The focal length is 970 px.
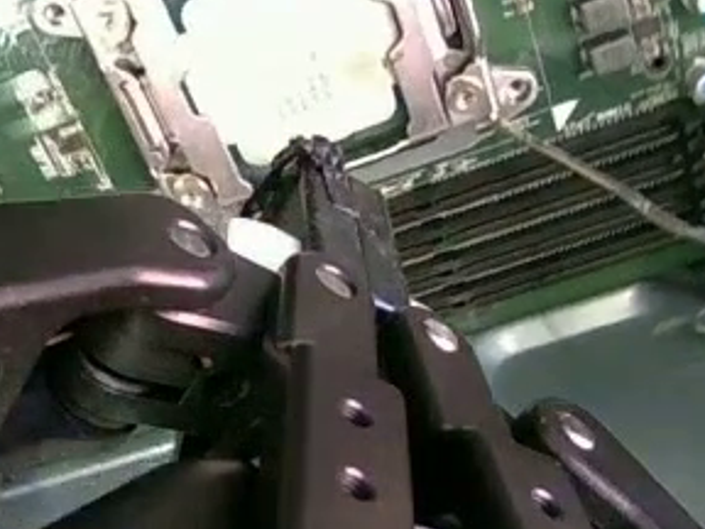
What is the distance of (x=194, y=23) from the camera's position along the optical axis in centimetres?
21.5

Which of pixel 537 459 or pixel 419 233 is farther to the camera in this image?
pixel 419 233

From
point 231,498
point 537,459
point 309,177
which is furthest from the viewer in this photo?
point 309,177

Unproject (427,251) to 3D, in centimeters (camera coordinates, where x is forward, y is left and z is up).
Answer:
(25.5, -1.9, 0.3)

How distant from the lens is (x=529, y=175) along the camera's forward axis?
245mm

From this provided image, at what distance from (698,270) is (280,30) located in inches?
5.03

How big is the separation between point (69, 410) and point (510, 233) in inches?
6.46

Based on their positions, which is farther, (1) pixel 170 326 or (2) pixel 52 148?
(2) pixel 52 148

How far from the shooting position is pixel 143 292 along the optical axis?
0.10 metres

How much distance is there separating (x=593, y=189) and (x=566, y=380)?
0.159ft

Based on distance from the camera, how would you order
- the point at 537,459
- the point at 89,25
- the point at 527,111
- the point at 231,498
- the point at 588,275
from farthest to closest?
the point at 588,275, the point at 527,111, the point at 89,25, the point at 537,459, the point at 231,498

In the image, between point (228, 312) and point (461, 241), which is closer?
point (228, 312)

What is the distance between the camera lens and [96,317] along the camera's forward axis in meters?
0.11

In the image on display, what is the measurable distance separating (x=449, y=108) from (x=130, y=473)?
0.14 m

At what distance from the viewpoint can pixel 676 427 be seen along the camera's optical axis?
22.6cm

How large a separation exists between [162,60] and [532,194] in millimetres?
97

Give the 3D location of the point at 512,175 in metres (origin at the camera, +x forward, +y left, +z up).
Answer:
(0.246, -0.039, 0.022)

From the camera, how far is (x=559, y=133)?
24.3cm

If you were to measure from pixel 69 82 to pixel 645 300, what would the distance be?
0.520 feet

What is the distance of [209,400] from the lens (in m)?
0.12

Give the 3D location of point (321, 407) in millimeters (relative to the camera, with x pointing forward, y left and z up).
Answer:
(93, 3, -14)

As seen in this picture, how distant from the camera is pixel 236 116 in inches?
8.92

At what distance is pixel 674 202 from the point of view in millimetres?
251
